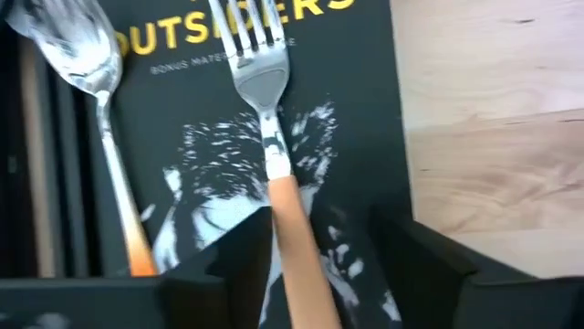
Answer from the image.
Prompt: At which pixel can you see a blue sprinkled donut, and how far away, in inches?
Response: not found

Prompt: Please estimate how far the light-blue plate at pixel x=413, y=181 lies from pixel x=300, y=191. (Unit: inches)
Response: no light-blue plate in view

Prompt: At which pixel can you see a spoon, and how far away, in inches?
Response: x=86, y=63, 4.7 inches

